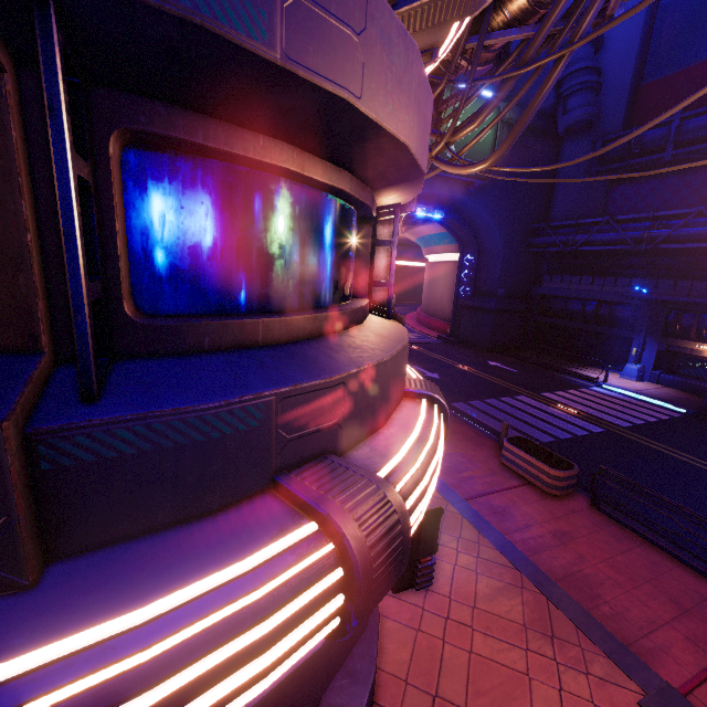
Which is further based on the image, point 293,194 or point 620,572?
point 620,572

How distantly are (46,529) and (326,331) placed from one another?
2.16 meters

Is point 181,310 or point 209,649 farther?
point 181,310

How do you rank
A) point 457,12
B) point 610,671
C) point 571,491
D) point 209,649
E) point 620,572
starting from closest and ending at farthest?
point 209,649 < point 457,12 < point 610,671 < point 620,572 < point 571,491

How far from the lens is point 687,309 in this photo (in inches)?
869

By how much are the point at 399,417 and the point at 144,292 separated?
7.89ft

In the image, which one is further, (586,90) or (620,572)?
(586,90)

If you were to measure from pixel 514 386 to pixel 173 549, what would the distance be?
2239 centimetres

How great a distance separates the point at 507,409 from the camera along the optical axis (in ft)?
57.6

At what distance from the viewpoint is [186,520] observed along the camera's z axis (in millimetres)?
1918

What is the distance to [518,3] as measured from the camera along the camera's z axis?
253 inches

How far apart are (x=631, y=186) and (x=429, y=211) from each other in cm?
2814

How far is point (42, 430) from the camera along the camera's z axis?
150 cm

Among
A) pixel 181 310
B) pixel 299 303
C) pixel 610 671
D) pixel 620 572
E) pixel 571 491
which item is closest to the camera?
pixel 181 310

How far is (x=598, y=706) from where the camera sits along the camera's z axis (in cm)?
526

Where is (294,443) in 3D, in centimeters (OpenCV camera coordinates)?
(-38, 58, 230)

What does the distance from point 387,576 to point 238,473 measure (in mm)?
1046

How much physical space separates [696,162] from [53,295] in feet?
22.4

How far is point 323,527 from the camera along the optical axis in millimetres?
1950

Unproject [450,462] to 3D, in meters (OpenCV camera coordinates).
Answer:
(3.24, 3.65, 11.87)

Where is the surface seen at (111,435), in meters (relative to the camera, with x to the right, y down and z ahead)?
(-1.12, 0.38, 1.63)

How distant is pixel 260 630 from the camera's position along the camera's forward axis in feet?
4.98

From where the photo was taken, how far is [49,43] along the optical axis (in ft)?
4.41
